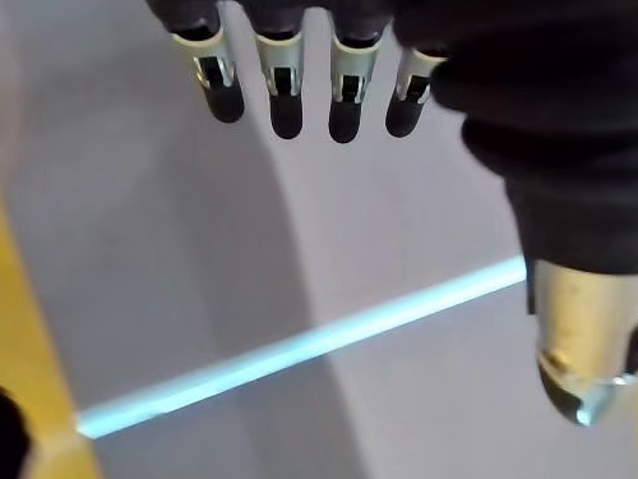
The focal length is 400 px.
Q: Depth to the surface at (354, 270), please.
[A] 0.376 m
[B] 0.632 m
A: B
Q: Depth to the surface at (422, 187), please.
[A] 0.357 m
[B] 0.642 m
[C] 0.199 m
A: B
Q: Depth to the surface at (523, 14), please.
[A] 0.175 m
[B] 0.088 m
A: B
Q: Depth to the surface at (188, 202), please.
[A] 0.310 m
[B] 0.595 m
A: B
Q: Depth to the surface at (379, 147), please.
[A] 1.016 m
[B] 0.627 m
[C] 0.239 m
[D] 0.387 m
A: B
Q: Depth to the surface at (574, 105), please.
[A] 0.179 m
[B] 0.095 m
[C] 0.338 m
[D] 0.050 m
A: B
